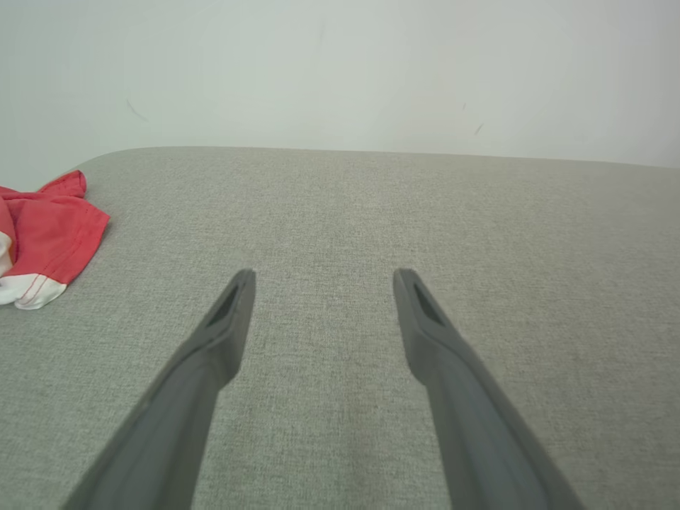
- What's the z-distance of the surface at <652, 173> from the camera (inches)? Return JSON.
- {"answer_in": 15.6}
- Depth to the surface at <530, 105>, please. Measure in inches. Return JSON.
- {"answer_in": 22.5}
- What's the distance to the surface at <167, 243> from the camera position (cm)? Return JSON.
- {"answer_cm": 25.5}
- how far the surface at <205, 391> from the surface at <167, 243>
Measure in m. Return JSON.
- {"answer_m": 0.213}
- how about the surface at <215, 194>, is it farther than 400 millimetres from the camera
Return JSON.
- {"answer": false}
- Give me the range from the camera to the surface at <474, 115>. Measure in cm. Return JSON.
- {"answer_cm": 57.7}
